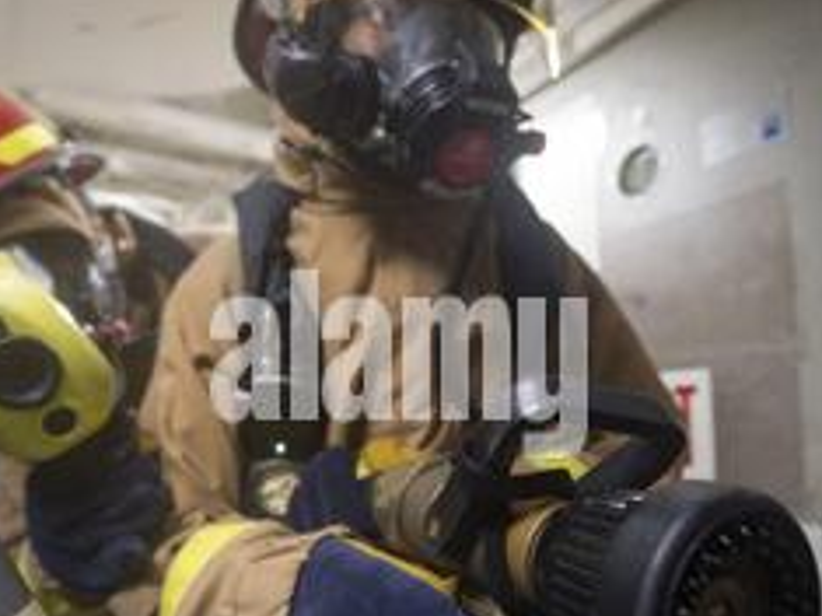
**Need depth of the black face mask @ (404, 89) from the camera.**
67 cm

